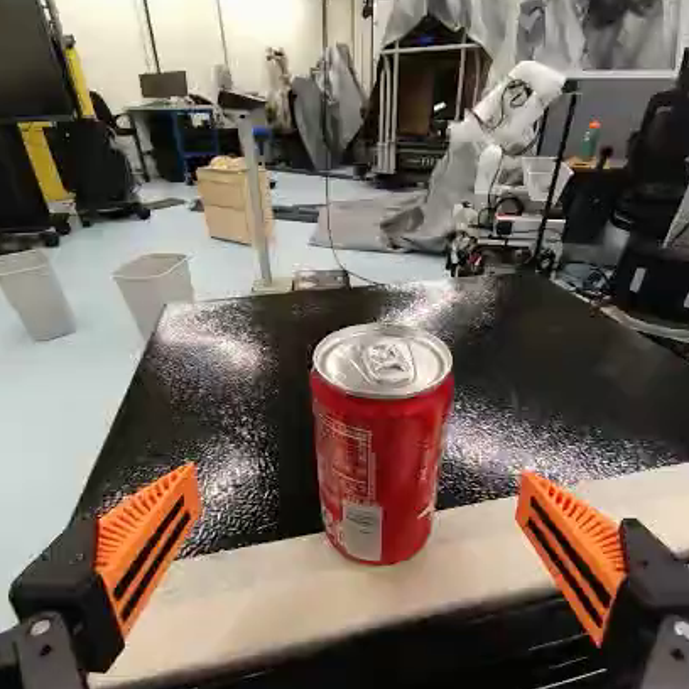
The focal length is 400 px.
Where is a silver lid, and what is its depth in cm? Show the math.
Location: (382, 362)
Opposite edges: (314, 360), (451, 360)
Span in the image = 451 − 314 = 137 px
Physical span ≈ 5.3 cm
Distance from the camera = focal length × physical span ÷ span in the image = 400 × 5.3 ÷ 137 = 15.5 cm
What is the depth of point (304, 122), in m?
6.678
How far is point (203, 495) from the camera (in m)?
0.242
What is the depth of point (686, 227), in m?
1.424
